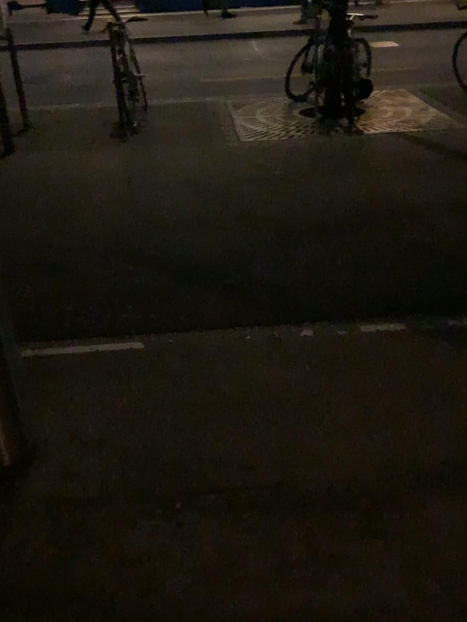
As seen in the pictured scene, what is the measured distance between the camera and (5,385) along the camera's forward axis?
6.64ft

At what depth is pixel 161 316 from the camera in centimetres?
335

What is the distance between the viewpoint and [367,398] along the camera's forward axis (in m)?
2.41

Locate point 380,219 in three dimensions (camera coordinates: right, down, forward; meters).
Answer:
(0.93, -0.58, 4.46)

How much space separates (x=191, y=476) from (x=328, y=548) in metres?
0.48

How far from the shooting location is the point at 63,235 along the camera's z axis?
438cm

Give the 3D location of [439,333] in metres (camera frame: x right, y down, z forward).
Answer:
(0.82, 0.09, 2.80)

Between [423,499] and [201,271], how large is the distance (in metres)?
2.14

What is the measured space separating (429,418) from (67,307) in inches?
76.8

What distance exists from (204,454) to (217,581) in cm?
50

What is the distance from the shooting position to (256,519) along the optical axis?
1911 mm

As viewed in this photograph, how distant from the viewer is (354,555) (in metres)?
1.79

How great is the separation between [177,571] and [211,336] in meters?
1.22

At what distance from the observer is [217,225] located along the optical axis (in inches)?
174

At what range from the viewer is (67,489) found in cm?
204

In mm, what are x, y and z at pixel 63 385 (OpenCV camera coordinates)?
(-637, 279, 2562)

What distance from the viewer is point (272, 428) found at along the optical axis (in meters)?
2.27
